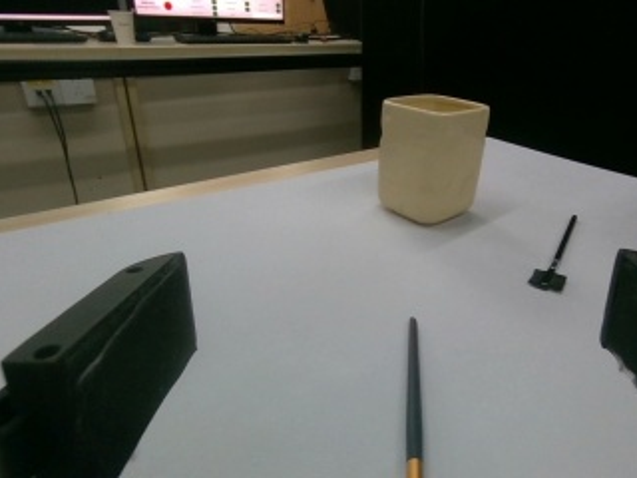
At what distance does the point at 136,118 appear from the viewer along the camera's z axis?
1.43 metres

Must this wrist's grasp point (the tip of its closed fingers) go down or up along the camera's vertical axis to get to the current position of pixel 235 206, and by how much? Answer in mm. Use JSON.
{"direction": "up", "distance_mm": 42}

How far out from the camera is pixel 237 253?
0.37 m

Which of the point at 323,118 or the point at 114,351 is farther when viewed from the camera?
the point at 323,118

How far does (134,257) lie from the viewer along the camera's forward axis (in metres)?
0.36

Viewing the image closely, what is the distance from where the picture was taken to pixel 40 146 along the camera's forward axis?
50.60 inches

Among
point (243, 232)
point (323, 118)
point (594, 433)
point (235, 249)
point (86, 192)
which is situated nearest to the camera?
point (594, 433)

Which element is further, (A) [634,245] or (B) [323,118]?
(B) [323,118]

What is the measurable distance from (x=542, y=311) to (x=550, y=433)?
10.9 cm

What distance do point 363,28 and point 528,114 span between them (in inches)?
25.38

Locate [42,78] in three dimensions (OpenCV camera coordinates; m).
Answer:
(-0.587, -0.343, 0.971)

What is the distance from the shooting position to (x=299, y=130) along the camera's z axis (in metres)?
1.78

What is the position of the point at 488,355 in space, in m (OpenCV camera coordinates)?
(0.105, 0.072, 0.258)

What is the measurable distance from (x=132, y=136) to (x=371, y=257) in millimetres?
1292

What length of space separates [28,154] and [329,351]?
4.384ft

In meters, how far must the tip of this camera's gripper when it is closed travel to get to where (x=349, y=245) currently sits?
0.27

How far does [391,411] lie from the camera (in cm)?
22.3

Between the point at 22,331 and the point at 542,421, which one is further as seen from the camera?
the point at 22,331

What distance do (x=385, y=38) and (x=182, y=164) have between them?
2.671 feet

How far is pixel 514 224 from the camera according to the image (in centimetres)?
42.3

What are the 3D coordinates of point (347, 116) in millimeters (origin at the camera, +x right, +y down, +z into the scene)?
(128, -534, 1881)

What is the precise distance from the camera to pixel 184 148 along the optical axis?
155.0 centimetres

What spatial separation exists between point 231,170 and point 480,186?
1290 millimetres

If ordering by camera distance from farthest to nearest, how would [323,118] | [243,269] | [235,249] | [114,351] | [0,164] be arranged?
[323,118]
[0,164]
[235,249]
[243,269]
[114,351]

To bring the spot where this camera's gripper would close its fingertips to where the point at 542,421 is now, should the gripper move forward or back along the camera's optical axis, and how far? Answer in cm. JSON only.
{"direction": "forward", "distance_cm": 10.2}

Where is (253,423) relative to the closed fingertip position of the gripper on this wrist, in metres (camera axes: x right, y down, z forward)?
(-0.051, 0.084, 0.106)

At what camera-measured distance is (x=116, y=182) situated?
4.767ft
